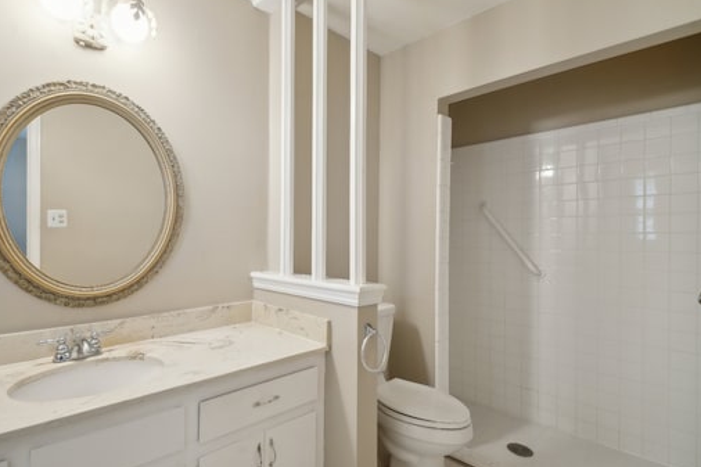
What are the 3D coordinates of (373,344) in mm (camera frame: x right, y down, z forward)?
(83, 450, 1437)

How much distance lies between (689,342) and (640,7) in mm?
1759

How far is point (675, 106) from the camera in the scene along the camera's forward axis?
2.20 m

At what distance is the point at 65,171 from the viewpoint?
1.22 metres

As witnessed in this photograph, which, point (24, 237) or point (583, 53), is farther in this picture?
point (583, 53)

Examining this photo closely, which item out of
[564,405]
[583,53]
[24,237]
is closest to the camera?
[24,237]

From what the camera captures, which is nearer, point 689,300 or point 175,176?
point 175,176

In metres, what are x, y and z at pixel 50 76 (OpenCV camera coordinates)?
(-1.10, -0.58, 1.19)

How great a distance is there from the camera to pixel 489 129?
2760 mm

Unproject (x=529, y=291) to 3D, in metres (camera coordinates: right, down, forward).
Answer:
(1.26, 0.42, 2.66)

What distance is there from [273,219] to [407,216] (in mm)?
878

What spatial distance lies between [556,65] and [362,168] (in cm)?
112

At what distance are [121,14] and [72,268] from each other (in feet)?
3.29

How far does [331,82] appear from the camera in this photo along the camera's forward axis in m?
2.13

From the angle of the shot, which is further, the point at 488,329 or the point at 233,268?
the point at 488,329

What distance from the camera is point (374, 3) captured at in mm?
1914

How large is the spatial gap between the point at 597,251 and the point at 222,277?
2.33 m

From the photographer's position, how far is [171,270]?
4.90 feet

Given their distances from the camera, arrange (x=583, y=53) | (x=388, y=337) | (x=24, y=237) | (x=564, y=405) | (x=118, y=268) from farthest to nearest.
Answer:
(x=564, y=405) → (x=388, y=337) → (x=583, y=53) → (x=118, y=268) → (x=24, y=237)

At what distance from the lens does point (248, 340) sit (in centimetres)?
146

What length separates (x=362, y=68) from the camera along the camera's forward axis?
1.43m

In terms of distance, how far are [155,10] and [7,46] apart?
0.59 metres

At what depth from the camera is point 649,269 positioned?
225 centimetres
